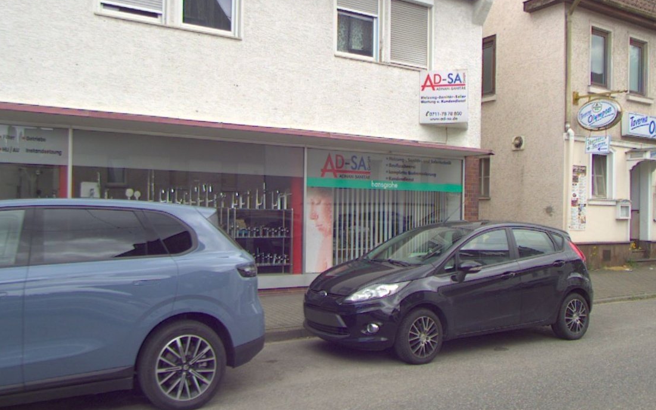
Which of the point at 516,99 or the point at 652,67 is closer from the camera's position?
the point at 516,99

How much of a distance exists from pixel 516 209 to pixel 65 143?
1111cm

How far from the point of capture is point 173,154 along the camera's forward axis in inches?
356

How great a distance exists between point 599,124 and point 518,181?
2336 millimetres

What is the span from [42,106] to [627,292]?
34.9 ft

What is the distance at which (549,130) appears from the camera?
570 inches

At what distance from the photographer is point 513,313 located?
6990 mm

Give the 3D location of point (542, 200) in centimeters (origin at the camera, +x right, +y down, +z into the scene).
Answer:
(521, -11, 1464)

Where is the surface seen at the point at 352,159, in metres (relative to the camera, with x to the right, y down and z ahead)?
(0.44, -0.82, 10.96)

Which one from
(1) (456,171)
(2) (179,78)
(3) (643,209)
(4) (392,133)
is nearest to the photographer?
(2) (179,78)

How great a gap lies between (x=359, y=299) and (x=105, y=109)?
4.72m

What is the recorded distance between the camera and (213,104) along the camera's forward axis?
9340 mm

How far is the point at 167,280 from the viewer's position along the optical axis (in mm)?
4521

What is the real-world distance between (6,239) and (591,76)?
16.8 metres

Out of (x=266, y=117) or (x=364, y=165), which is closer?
(x=266, y=117)

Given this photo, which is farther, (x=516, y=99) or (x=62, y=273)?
(x=516, y=99)

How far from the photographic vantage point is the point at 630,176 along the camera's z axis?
1659cm

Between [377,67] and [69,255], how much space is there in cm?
806

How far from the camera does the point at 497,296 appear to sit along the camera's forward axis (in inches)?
267

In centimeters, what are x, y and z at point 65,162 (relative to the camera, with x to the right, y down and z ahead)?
(-374, -58, 816)

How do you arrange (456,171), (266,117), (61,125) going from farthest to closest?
(456,171) > (266,117) > (61,125)

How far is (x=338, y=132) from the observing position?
9797 mm

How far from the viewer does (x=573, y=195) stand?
47.8 feet
